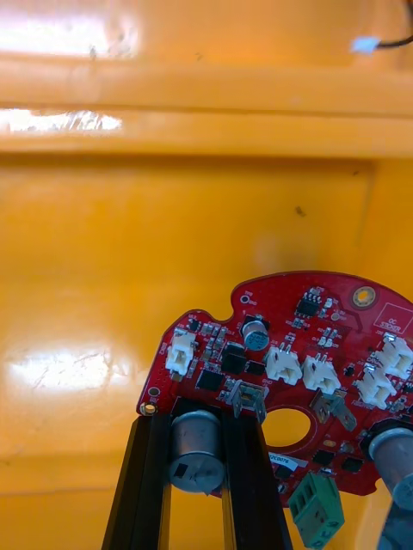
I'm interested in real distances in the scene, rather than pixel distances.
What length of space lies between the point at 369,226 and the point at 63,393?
0.771ft

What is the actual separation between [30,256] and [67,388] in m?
0.10

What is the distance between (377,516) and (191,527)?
0.458 ft

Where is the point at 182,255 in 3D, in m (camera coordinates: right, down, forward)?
(-0.010, -0.007, 0.210)

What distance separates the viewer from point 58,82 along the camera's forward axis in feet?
0.38

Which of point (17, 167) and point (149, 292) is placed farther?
point (149, 292)

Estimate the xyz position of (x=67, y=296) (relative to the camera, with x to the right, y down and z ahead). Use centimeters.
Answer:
(-8.3, 1.9, 21.3)

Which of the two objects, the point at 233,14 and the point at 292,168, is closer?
the point at 233,14

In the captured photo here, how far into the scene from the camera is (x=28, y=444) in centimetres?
25.4

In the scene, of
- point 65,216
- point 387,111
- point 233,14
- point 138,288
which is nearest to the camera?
point 387,111

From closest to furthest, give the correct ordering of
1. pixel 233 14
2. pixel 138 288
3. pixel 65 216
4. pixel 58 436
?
pixel 233 14 → pixel 65 216 → pixel 138 288 → pixel 58 436

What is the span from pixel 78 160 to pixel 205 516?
286mm

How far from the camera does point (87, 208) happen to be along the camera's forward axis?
0.19 metres

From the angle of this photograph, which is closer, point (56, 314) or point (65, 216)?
point (65, 216)

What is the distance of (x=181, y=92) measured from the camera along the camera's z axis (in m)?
0.12

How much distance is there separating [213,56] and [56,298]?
0.17m

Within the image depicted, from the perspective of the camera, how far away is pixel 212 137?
126 mm

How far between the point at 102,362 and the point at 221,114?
0.18 meters

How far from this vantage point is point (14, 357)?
8.89 inches

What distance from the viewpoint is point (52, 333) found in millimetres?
222

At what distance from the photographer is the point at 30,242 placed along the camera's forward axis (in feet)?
0.65

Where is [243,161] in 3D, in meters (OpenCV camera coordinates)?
(0.026, -0.060, 0.192)

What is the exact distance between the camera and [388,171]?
198mm
